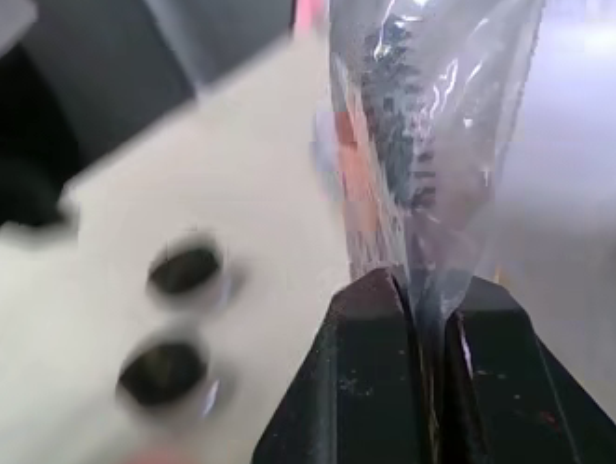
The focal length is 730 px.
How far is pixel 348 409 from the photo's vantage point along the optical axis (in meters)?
0.062

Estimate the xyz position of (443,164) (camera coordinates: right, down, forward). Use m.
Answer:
(0.018, -0.009, 0.095)

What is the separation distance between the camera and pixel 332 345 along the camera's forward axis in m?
0.070

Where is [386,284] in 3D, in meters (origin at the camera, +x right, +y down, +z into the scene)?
(0.009, 0.006, 0.083)

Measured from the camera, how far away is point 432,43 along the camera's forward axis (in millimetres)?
100

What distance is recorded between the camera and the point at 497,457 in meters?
0.060

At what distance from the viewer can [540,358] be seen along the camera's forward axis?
0.229 ft

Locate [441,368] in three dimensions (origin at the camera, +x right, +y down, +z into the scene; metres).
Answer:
(0.014, 0.014, 0.075)

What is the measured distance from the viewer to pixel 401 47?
0.341ft

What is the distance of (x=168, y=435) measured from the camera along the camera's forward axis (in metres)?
0.405

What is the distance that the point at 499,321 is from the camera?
0.247 feet

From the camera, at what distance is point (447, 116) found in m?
0.096
